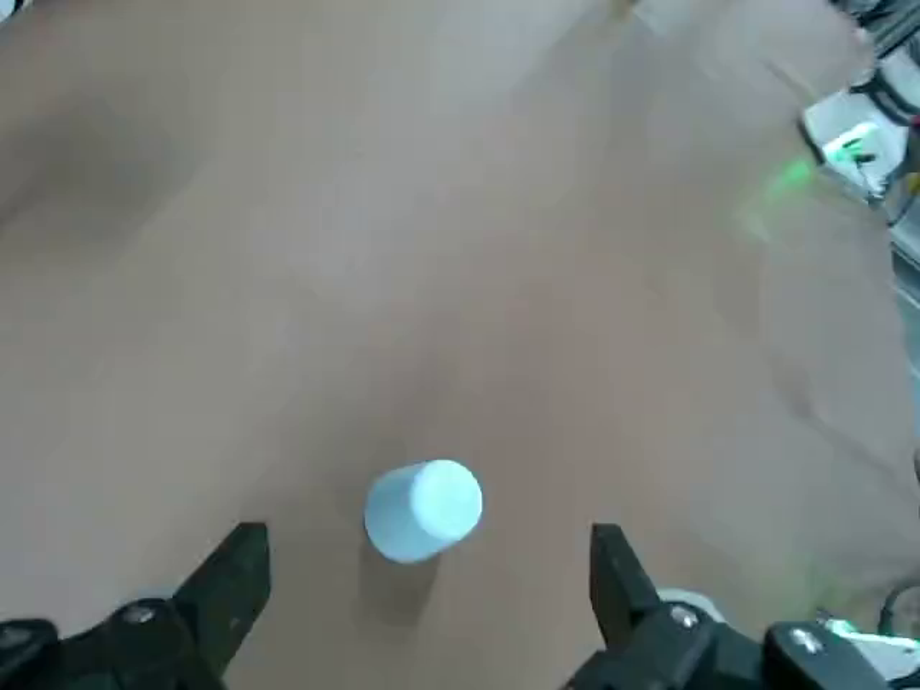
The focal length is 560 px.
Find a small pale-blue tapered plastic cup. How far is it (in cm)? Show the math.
Pixel: (423, 508)
Edges: (411, 465), (435, 554)
Size in the image = sqrt((435 - 411)**2 + (554 - 465)**2) = 92 px
Real size ~ 6.6 cm
Distance = focal length * real size / size in the image = 560 * 6.6 / 92 = 40.2 cm
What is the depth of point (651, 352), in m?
0.667
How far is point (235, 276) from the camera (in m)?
0.477
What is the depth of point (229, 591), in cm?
11.8
